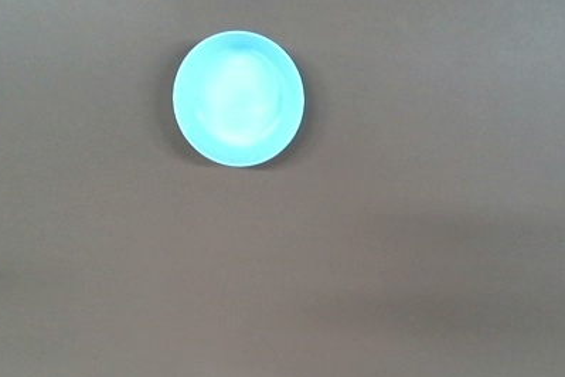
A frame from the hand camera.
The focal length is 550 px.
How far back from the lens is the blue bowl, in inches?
Somewhere near 21.1 in.
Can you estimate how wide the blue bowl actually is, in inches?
Approximately 4.8 in.
